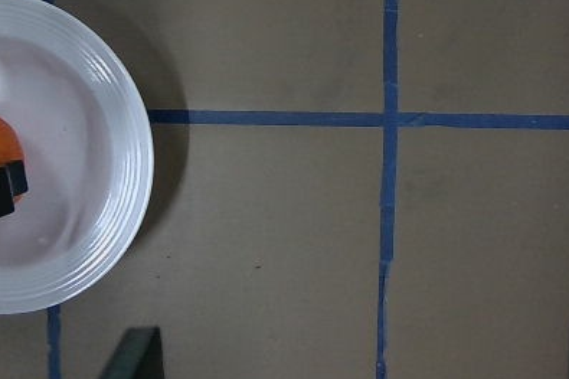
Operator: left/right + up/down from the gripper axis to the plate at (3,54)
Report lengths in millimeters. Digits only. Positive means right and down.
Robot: (-228, -59)
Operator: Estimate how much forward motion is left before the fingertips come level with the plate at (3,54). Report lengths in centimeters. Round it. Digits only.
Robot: 31
